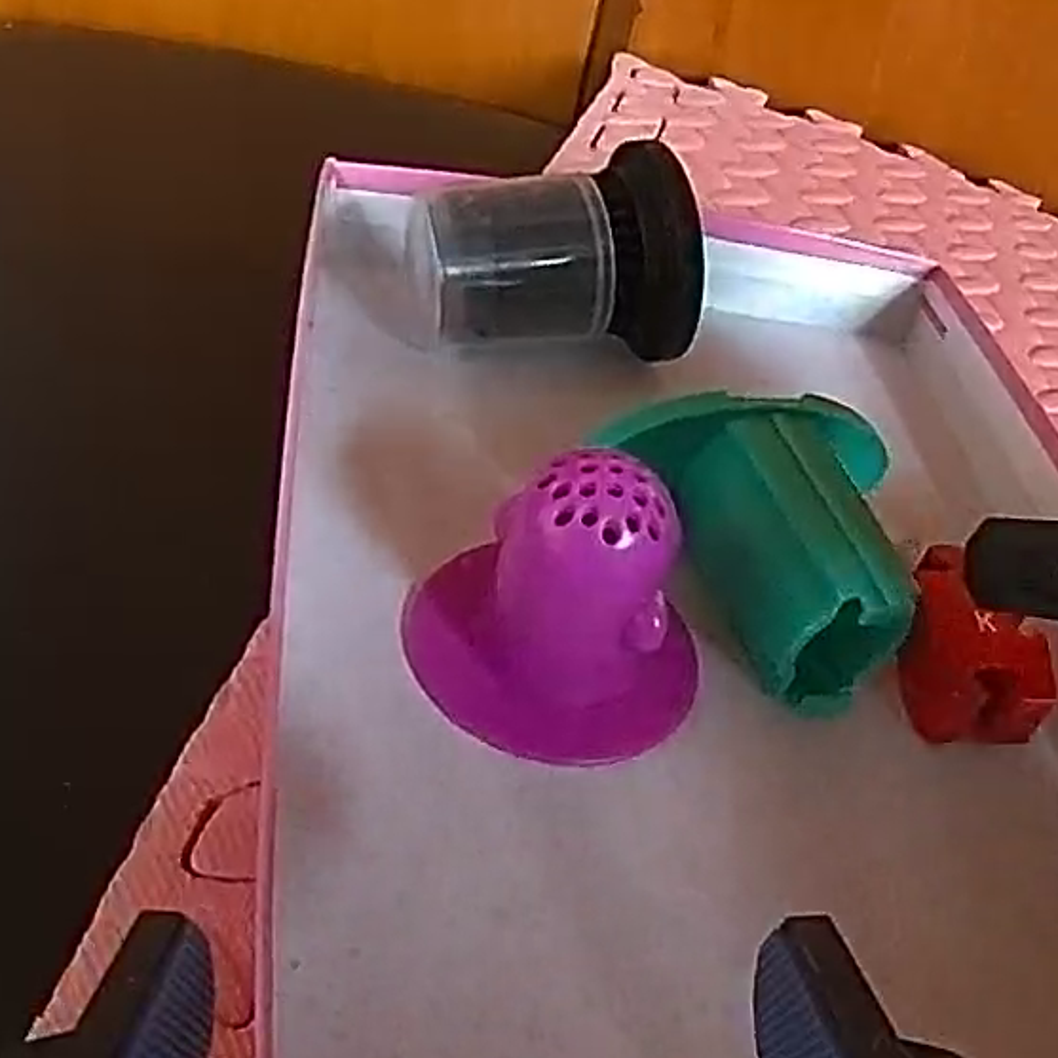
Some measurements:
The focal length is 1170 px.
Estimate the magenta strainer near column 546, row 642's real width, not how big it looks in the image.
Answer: Around 5.2 cm, I'd say.
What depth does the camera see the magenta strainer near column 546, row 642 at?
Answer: About 20.4 cm from the camera.
